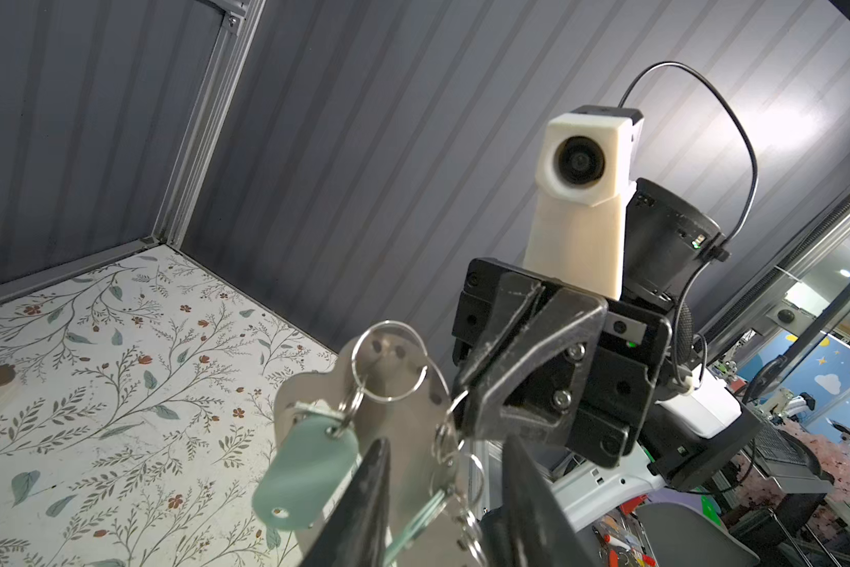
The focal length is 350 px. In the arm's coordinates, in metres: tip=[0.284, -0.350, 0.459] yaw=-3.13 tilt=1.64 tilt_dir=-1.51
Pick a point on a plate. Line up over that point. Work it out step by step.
Plate: at (414, 426)
Going straight down, the gripper lands: below the image
Offset right in the image ≈ -0.005 m
Offset up in the image ≈ 0.014 m
Image right, in the arm's axes = (cos(yaw), sin(yaw)) = (cos(-3.13), sin(-3.13)) = (-1.000, -0.012)
Image up, in the arm's axes = (-sin(yaw), cos(yaw)) = (0.012, -1.000)
Move = offset right · image right + offset up · image up = -0.005 · (-1.000, -0.012) + 0.014 · (0.012, -1.000) = (0.005, -0.014) m
Goal = tip + move = (0.284, -0.350) + (0.005, -0.014) = (0.289, -0.364) m
Distance to move = √(0.005² + (-0.014)²) = 0.015 m
Lined up to begin with (within 0.02 m)? 0.015 < 0.02, so yes
